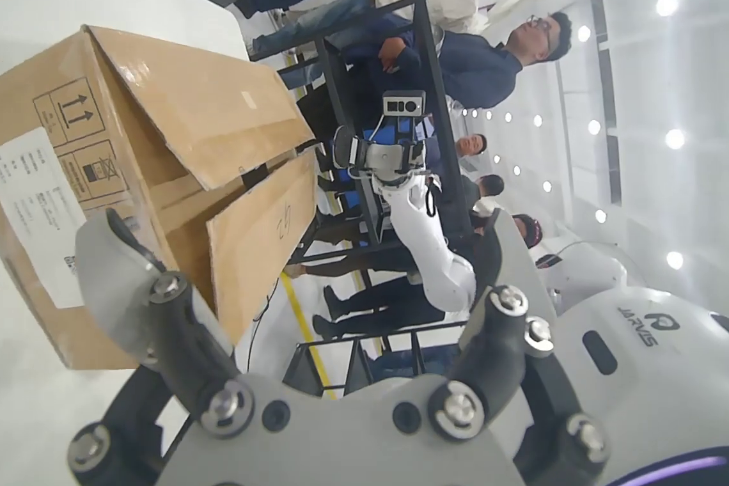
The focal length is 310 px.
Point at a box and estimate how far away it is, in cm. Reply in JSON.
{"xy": [178, 137], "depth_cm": 18.5}
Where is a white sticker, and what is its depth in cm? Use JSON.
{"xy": [32, 188], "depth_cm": 19.3}
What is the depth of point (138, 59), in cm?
18.5
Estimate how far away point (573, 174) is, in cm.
531.3
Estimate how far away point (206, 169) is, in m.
0.197
